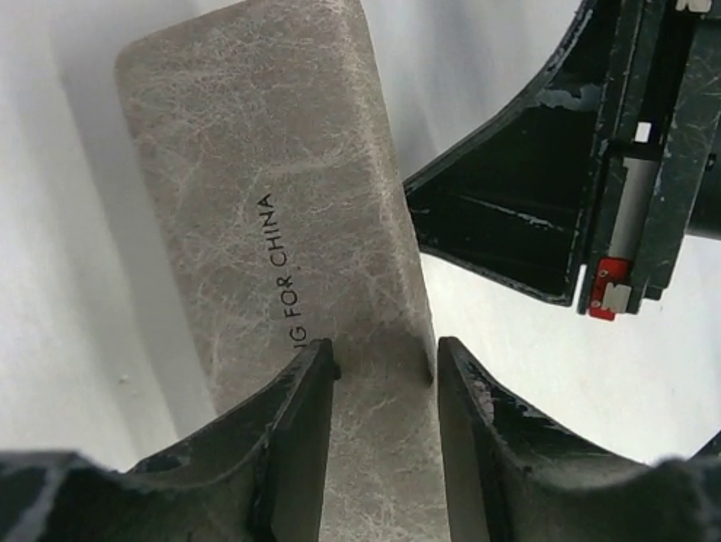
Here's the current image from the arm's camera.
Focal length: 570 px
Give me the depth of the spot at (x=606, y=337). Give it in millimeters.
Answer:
298 mm
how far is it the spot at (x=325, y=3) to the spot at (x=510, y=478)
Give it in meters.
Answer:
0.117 m
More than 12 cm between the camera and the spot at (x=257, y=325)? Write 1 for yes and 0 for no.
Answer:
1
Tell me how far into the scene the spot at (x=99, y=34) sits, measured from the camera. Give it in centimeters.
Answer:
17.2 cm
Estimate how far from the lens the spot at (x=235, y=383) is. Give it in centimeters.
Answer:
16.0 cm
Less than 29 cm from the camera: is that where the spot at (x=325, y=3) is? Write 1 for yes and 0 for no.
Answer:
1
